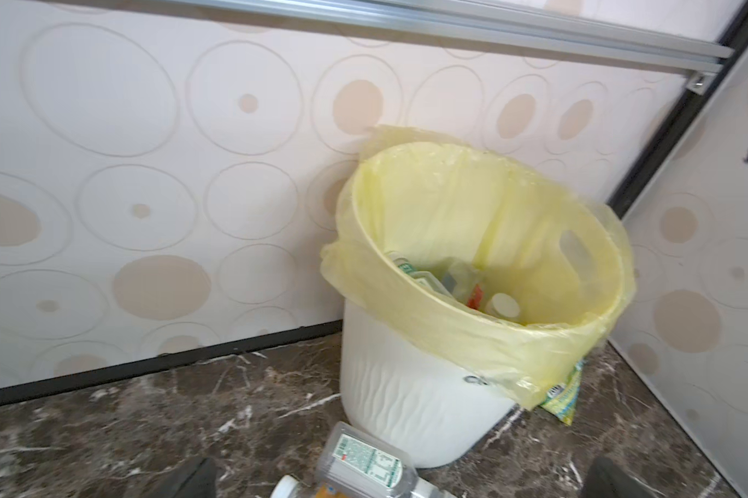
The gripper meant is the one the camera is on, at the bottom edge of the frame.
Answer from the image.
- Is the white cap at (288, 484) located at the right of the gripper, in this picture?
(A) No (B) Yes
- (A)
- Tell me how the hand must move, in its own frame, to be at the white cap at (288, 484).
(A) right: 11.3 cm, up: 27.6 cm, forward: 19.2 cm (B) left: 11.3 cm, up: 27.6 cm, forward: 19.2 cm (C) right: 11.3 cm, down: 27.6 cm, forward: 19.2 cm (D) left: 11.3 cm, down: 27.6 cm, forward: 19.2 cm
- (D)
